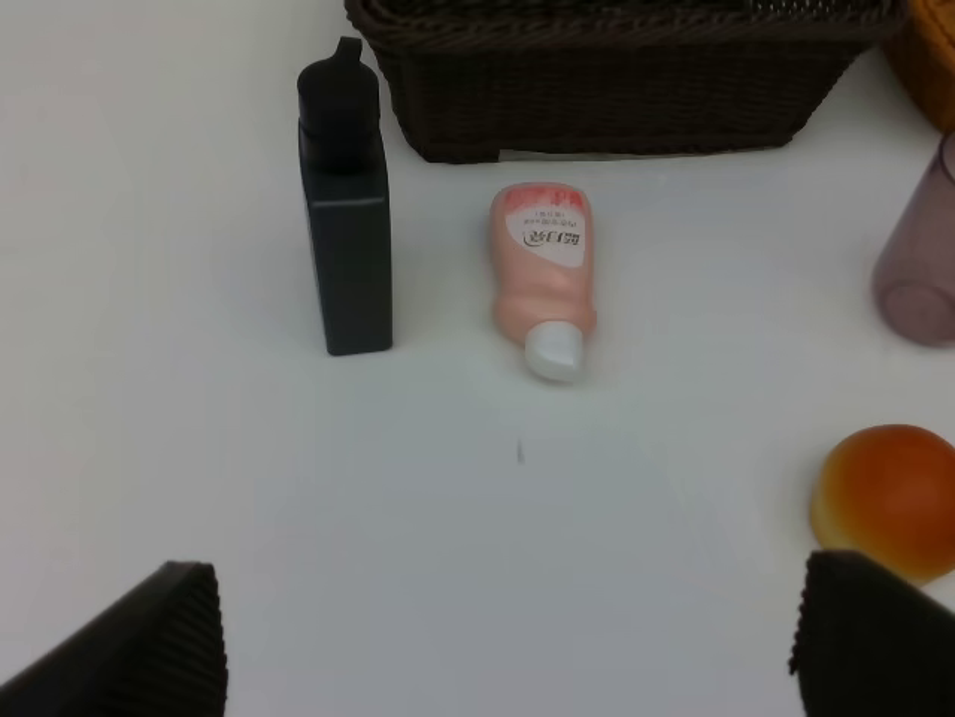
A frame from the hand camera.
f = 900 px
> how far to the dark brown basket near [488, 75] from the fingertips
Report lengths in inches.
15 inches
